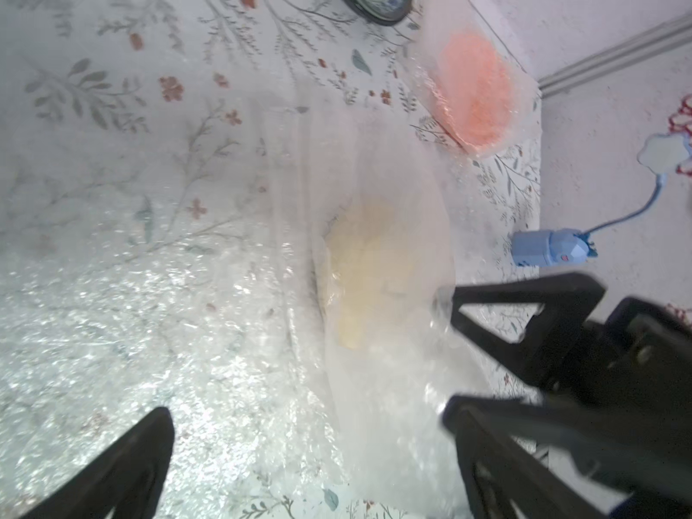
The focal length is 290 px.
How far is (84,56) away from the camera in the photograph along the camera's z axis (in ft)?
0.526

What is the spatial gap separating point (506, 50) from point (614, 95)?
0.909 ft

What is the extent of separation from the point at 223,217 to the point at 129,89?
0.094m

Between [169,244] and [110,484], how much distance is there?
0.509 feet

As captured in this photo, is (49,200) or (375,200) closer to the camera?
(49,200)

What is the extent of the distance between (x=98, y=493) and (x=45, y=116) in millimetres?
192

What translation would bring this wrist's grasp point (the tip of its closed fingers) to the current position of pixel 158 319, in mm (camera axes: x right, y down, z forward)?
(-116, -12, 87)

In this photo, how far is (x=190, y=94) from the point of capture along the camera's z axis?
19.8 cm

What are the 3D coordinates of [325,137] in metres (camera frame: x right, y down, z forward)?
(-0.021, -0.107, 0.272)

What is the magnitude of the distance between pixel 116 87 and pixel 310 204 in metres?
0.153

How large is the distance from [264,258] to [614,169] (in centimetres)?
73.9

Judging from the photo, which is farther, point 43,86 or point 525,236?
point 525,236

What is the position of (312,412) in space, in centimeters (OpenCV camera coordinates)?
(-3.1, 12.7, 25.6)

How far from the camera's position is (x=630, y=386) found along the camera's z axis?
6.02 inches

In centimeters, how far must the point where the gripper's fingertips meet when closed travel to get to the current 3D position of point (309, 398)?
17.3

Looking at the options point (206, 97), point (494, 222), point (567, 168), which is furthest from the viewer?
point (567, 168)

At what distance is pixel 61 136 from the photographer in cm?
15.3

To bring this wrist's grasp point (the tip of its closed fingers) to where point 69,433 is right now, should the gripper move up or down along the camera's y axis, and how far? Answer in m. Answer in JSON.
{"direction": "down", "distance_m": 0.043}

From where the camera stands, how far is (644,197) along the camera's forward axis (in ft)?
1.948

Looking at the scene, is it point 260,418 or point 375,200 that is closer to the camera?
point 260,418

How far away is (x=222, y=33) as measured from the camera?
214mm

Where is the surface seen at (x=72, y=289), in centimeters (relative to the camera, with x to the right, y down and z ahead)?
(-15.8, 1.7, 15.4)

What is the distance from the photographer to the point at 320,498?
260 mm

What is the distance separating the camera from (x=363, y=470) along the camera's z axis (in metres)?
0.293

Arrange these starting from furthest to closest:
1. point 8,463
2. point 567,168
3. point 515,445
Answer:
1. point 567,168
2. point 8,463
3. point 515,445

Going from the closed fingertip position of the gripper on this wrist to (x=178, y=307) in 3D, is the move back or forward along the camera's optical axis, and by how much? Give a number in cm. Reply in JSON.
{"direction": "forward", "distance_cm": 9.4}

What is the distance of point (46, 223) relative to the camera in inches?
5.82
